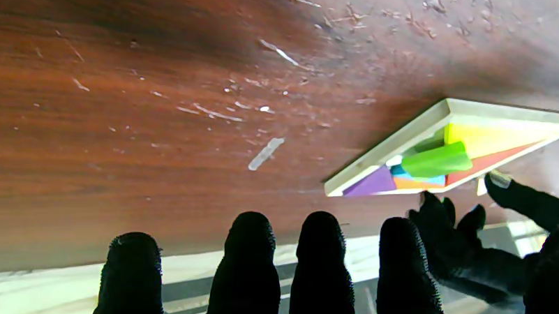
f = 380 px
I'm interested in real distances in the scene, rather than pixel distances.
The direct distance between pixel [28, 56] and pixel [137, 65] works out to 38 mm.
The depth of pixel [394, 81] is 208 mm.
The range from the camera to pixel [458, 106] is 238 mm.
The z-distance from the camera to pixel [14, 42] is 145 mm.
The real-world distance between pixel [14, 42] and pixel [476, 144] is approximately 302 mm.
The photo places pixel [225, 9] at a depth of 142 mm.
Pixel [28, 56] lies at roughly 153 mm from the camera.
